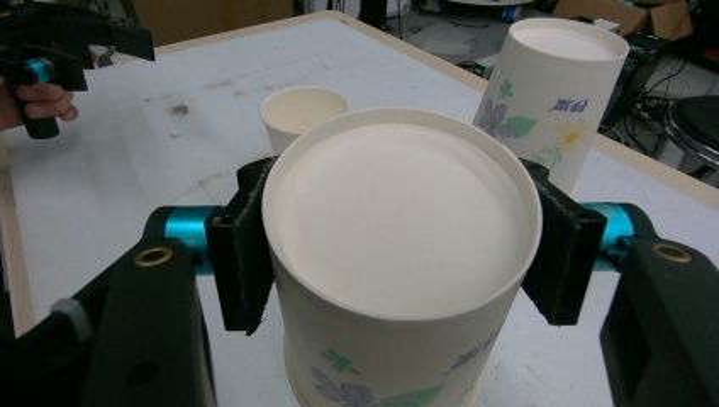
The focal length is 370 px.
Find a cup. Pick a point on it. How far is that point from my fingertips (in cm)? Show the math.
Where the fingertips would meet: at (388, 224), depth ≈ 11.2 cm
Cup: at (402, 216), depth ≈ 7.9 cm
Ahead = object depth - fingertip depth = 7.9 - 11.2 = -3.3 cm
Right of the fingertips ≈ 0.0 cm
Down from the fingertips ≈ -0.4 cm
Distance = sqrt(ahead^2 + right^2 + down^2) = sqrt((-3.3)^2 + 0.0^2 + (-0.4)^2) = 3.3 cm
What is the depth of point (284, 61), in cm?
54.1
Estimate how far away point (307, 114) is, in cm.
33.0
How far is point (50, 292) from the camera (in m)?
0.260
